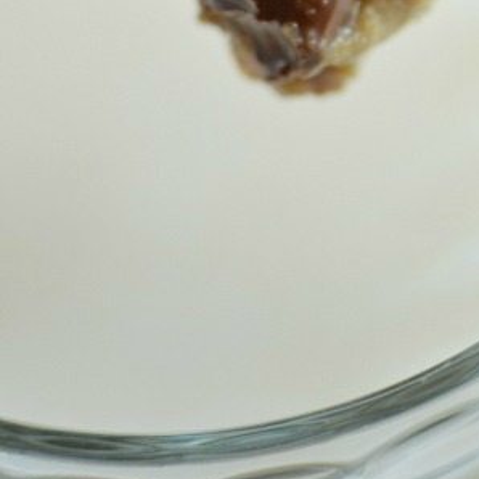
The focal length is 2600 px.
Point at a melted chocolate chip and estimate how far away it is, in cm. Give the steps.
Location: (285, 12)
Edges: (209, 13), (356, 5)
Span in pixels = √((356 - 209)² + (13 - 5)²) = 147 px
Real span ≈ 1.1 cm
Distance from the camera = focal length · real span / span in pixels = 2600 · 1.1 / 147 = 19.5 cm
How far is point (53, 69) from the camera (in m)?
0.238
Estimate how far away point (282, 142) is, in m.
0.234
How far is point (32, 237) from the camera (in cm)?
22.7
